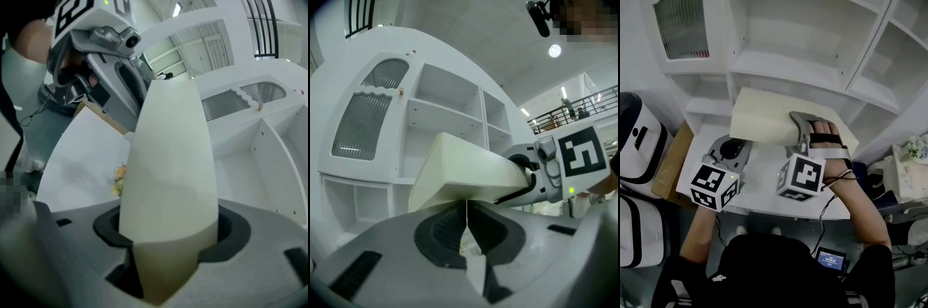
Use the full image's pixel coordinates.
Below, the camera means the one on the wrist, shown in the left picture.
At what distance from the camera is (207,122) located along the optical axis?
307mm

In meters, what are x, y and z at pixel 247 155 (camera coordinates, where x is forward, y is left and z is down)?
(0.337, -0.501, 0.012)

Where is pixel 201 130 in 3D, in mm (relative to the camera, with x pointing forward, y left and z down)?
(69, -40, -20)

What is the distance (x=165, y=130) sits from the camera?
7.7 cm

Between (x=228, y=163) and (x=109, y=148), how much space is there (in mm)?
752

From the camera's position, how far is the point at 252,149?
1.014ft

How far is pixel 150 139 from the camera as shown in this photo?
7.7cm

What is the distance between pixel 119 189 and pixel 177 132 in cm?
39.6

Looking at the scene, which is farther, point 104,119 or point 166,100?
point 104,119

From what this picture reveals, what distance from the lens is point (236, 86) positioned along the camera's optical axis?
0.917 ft

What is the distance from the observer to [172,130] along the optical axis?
0.075 m

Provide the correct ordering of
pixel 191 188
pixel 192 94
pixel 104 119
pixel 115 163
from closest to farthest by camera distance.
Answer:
pixel 191 188, pixel 192 94, pixel 115 163, pixel 104 119

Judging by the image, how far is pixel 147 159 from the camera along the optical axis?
0.227 ft

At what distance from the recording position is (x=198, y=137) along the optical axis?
2.63 inches

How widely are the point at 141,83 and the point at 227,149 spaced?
0.462 metres

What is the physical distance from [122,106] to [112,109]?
0.46 inches

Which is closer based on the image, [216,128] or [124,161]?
[216,128]
